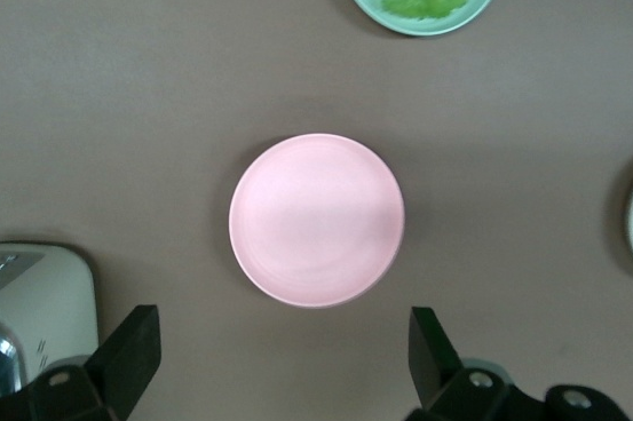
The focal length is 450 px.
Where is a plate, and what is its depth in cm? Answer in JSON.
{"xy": [316, 213], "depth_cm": 52.2}
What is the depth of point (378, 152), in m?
0.529
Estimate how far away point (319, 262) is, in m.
0.528
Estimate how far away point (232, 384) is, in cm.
53.6
